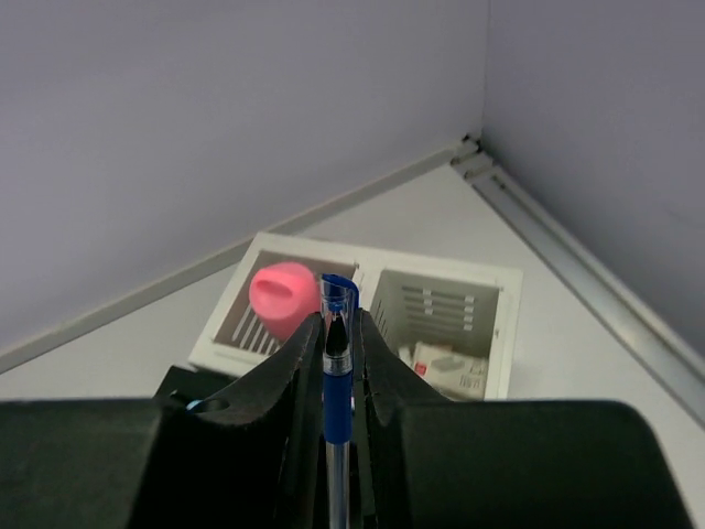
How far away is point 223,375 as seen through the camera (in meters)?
0.26

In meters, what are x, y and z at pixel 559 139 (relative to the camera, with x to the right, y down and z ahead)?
(0.197, -0.124, 0.417)

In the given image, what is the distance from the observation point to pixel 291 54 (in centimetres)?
39.1

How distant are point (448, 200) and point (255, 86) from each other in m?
0.23

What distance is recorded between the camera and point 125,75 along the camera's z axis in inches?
13.64

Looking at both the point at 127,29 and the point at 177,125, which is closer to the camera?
the point at 127,29

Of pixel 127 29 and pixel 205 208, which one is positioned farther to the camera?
pixel 205 208

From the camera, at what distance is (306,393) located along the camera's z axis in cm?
9.4

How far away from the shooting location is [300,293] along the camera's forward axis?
254 millimetres

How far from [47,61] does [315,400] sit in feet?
1.16

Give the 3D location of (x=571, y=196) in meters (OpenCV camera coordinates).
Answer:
(0.218, -0.071, 0.436)

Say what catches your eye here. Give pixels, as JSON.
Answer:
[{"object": "blue pen", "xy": [337, 424]}]

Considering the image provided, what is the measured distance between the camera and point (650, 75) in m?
0.30

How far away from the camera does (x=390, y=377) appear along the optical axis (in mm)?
90

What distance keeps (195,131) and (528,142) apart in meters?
0.34

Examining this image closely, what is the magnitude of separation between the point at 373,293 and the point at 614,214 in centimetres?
26.3

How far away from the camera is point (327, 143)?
1.564 ft
